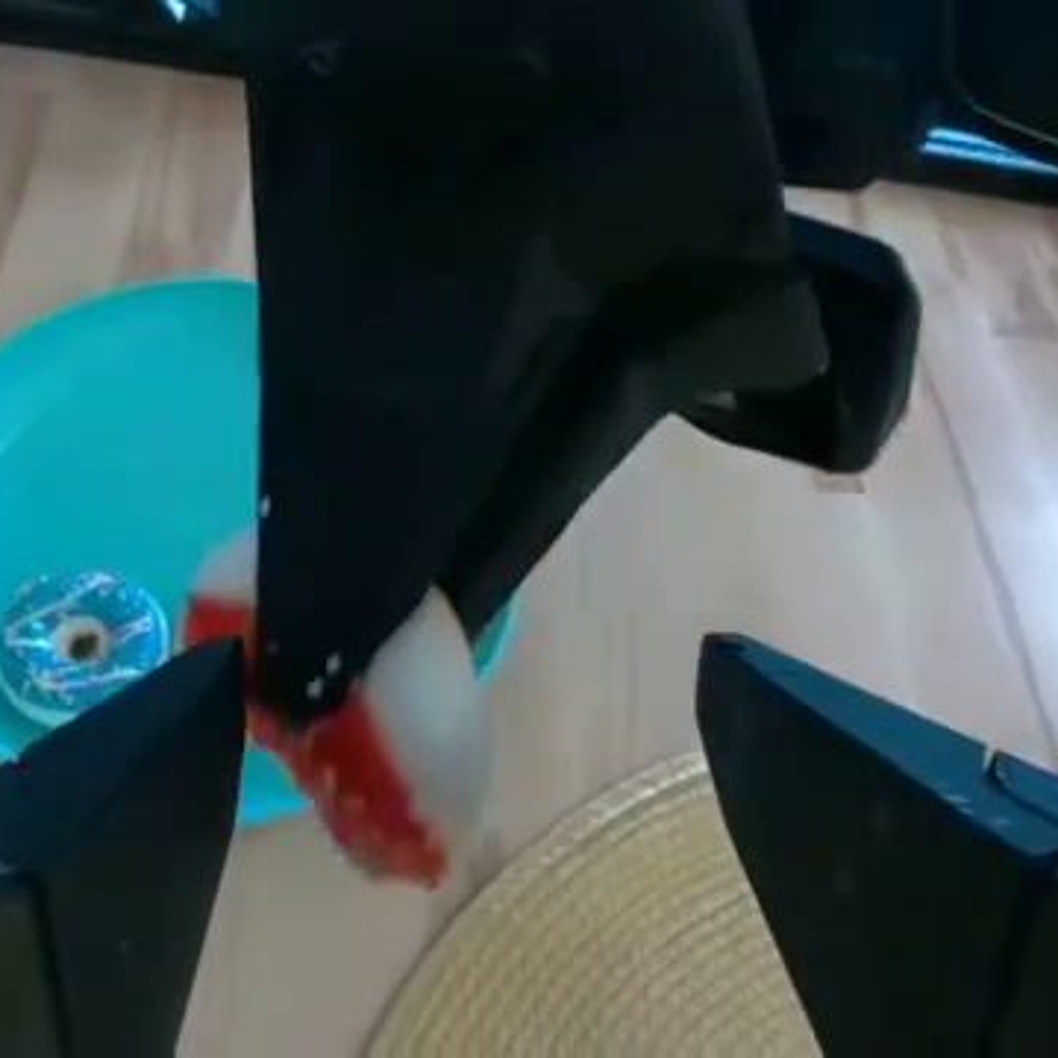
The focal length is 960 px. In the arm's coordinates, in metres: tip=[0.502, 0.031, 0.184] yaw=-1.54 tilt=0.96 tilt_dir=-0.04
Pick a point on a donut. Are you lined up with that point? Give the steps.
Donut: pixel (351, 771)
Spot straight below the gripper: (373, 973)
Error right in the image ≈ -0.016 m
Error up in the image ≈ -0.011 m (measured parallel to the ground, though from here the point appears above the landing spot)
Image right, in the arm's axes = (cos(yaw), sin(yaw)) = (cos(-1.54), sin(-1.54)) = (0.031, -1.000)
Image up, in the arm's axes = (-sin(yaw), cos(yaw)) = (1.000, 0.031)
Move = error right · image right + error up · image up = -0.016 · (0.031, -1.000) + (-0.011) · (1.000, 0.031) = (-0.011, 0.016) m
New position = tip + move = (0.502, 0.031) + (-0.011, 0.016) = (0.491, 0.047) m
Distance to move = √((-0.011)² + 0.016²) = 0.019 m
Lined up (within 0.02 m)? 0.019 < 0.02, so yes
